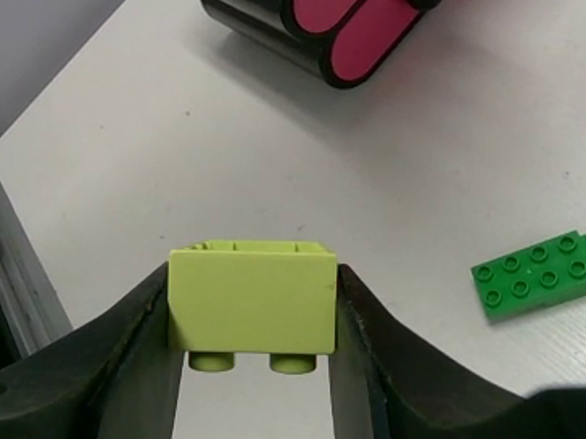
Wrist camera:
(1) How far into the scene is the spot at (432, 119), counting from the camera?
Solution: About 46.3 cm from the camera.
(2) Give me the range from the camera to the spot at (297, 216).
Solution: Looks like 48.6 cm.
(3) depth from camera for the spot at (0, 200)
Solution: About 71.3 cm from the camera.
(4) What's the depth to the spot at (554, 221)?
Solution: Maybe 38.4 cm.
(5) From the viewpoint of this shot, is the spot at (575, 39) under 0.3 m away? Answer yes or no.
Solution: No
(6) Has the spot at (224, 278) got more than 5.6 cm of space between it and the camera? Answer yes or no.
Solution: Yes
